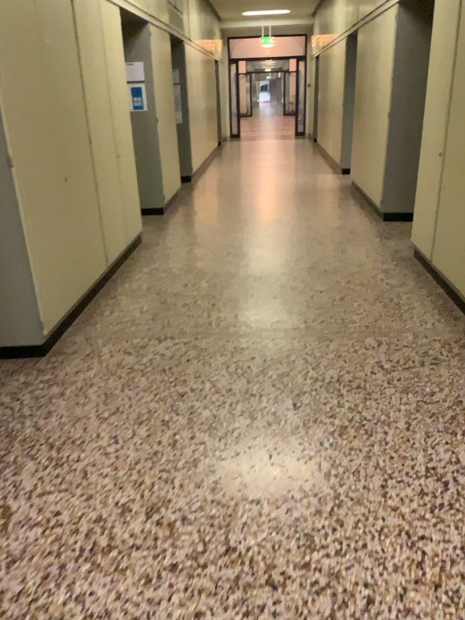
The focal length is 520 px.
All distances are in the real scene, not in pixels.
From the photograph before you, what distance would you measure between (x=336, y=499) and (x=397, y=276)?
262cm

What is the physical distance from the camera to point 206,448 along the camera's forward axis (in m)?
2.29

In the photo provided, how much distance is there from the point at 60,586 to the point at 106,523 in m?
0.27

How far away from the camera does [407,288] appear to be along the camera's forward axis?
3.96 metres

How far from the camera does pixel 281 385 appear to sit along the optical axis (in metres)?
2.75

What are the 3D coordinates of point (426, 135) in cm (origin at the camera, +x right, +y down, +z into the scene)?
(150, -129, 397)

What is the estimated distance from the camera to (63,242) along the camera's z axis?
11.1ft

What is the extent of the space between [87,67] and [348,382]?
297 cm

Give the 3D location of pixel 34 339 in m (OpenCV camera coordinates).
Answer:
(-1.15, 0.21, 3.02)

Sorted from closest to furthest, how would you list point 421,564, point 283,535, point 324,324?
point 421,564 → point 283,535 → point 324,324

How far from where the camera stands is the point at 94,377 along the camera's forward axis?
288 centimetres

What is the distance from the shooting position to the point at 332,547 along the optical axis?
177 centimetres

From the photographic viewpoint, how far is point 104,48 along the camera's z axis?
428cm

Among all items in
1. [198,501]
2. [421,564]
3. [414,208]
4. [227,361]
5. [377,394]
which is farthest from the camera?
[414,208]

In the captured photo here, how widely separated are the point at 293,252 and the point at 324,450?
2889 mm

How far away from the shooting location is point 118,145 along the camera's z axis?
187 inches

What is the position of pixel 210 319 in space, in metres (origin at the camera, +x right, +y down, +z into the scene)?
(-0.14, 0.11, 3.55)

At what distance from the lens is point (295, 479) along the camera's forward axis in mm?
2080

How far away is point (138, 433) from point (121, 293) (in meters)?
1.88

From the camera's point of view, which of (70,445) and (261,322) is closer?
(70,445)

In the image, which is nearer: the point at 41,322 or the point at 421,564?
the point at 421,564

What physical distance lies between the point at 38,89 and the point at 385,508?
2825 mm

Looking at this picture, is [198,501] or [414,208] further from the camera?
[414,208]
